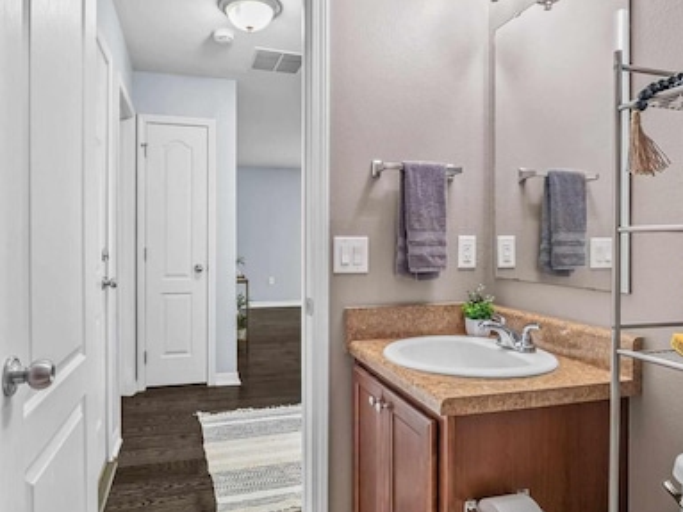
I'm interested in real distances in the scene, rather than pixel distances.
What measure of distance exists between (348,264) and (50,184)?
3.31 ft

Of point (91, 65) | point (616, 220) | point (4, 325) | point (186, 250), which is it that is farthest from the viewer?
point (186, 250)

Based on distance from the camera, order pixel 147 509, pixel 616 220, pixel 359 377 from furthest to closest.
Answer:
pixel 147 509 > pixel 359 377 > pixel 616 220

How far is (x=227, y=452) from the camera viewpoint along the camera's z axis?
2713 millimetres

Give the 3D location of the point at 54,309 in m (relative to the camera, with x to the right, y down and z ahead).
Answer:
(-0.64, 0.12, 1.06)

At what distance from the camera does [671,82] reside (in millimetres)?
941

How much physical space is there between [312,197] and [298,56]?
83.0 inches

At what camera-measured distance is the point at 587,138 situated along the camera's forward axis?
1514 millimetres

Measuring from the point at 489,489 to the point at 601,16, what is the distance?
1349mm

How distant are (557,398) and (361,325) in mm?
720

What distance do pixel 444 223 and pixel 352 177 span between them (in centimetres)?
39

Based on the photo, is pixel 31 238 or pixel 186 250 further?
pixel 186 250

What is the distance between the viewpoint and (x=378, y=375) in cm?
157

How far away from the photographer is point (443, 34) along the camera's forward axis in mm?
1864

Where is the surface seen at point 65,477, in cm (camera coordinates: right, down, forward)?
(-67, 53, 117)

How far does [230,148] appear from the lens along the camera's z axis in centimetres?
395

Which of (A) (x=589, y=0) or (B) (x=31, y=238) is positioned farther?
(A) (x=589, y=0)

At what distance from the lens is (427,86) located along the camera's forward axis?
6.07 feet

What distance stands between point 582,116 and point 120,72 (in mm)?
2484

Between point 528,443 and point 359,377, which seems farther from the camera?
point 359,377

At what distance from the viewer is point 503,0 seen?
1.84 m

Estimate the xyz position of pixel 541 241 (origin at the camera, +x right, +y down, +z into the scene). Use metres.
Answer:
(0.69, -0.05, 1.70)

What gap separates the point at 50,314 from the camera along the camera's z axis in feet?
3.42
